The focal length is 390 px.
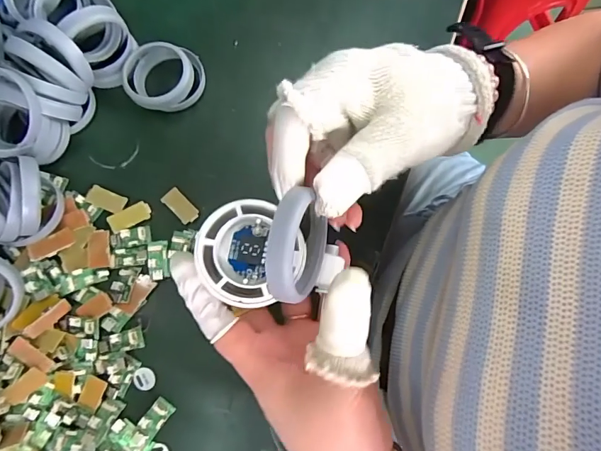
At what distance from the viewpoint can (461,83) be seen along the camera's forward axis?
0.22m

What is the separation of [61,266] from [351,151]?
0.26m

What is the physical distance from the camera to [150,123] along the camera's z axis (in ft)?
1.19

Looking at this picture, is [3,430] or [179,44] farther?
[179,44]

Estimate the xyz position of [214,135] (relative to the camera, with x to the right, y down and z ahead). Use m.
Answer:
(-0.076, -0.080, 0.358)

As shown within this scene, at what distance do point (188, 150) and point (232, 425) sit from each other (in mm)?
228

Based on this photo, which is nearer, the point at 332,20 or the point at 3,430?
the point at 3,430

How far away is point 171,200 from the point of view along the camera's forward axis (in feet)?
1.11

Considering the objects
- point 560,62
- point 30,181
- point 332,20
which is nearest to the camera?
point 560,62

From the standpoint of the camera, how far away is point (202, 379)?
1.037ft

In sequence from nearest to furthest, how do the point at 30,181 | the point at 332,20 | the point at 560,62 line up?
1. the point at 560,62
2. the point at 30,181
3. the point at 332,20

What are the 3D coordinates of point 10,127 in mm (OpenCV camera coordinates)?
(-242, -82, 352)

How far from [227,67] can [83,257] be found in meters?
0.21

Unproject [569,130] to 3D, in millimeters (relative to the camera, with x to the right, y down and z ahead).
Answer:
(147, -52, 205)

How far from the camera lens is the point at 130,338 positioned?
30.5cm

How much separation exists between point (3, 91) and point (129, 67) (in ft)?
0.30

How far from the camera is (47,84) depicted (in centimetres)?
31.8

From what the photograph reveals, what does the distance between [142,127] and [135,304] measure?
155 millimetres

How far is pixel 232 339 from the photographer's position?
0.735 ft

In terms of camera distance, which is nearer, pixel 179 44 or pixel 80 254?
pixel 80 254

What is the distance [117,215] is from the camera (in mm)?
337

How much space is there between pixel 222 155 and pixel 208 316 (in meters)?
0.17

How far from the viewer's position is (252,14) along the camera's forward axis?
394 mm
